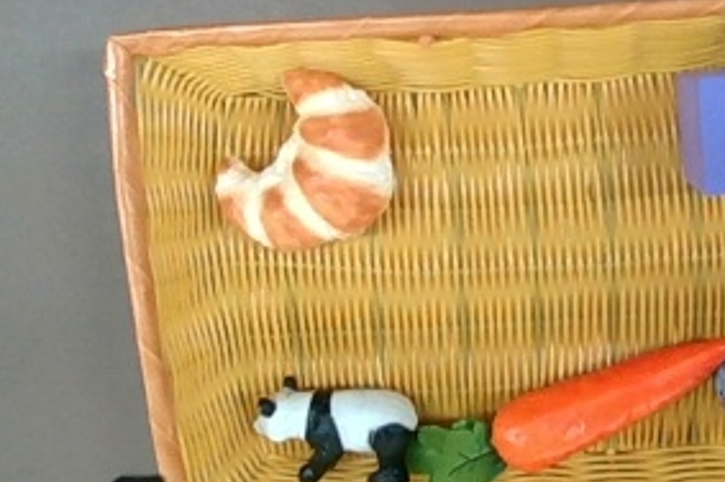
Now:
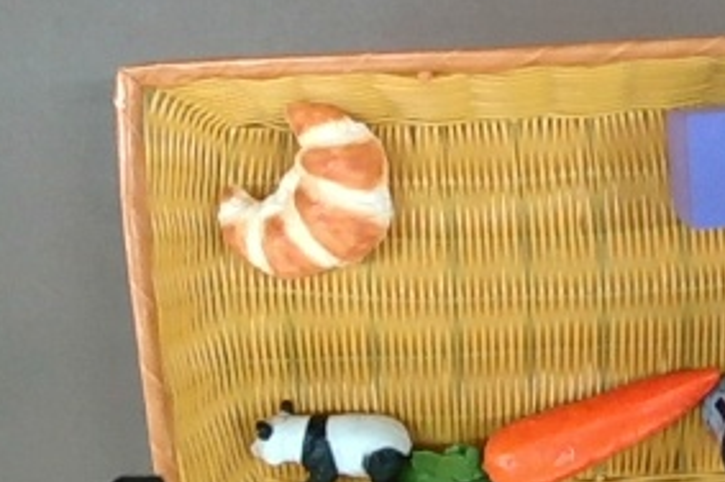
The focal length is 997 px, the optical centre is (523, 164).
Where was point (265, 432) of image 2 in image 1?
[268, 408]
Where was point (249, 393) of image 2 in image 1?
[251, 369]
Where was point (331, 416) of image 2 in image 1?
[336, 392]
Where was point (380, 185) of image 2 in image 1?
[381, 155]
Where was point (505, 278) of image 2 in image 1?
[512, 248]
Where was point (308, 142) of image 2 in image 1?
[306, 111]
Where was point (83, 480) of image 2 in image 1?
[82, 461]
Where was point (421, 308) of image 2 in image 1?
[426, 281]
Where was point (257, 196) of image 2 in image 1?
[255, 167]
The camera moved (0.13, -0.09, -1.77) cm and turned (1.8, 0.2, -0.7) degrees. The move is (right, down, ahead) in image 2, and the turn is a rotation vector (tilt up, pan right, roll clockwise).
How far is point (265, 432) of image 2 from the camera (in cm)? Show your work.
In image 1: (268, 408)
Lens distortion: small
Without the rotation = (268, 408) rotated by (-1.8, -0.2, 0.7) degrees = (259, 439)
Shift in y = 439 - 432 = 7 px, too small to triangulate
Depth ≈ 55.9 cm
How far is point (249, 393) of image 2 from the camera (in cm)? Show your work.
In image 1: (251, 369)
Lens distortion: small
Without the rotation = (251, 369) rotated by (-1.8, -0.2, 0.7) degrees = (243, 399)
Shift in x = 243 - 249 = -6 px, too small to triangulate
Depth ≈ 58.2 cm
